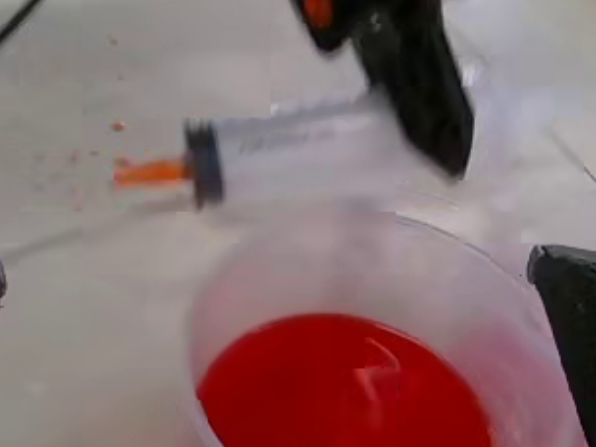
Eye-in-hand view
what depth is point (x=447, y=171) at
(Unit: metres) roughly 0.298 m
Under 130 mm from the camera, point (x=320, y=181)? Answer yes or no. no
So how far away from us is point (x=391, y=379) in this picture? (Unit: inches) roughly 9.8 in
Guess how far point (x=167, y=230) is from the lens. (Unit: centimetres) roughly 33.8 cm
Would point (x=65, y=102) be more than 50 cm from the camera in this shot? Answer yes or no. no
